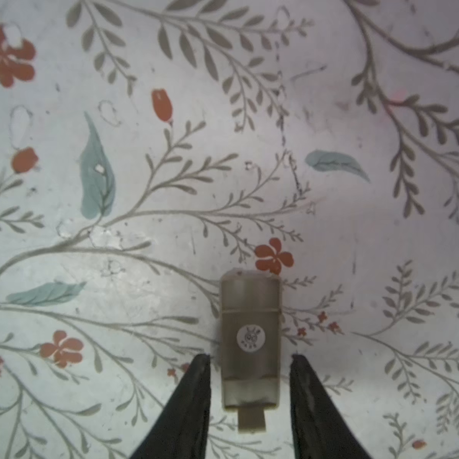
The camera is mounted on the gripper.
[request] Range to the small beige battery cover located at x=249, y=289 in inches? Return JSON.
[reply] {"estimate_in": 4}
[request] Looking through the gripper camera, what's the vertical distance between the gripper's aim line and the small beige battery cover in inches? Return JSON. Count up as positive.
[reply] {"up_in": 1}
